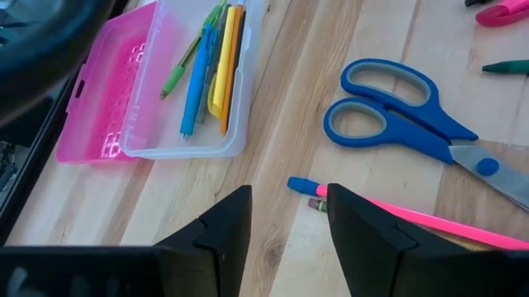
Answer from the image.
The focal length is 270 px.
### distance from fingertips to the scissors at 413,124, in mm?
126

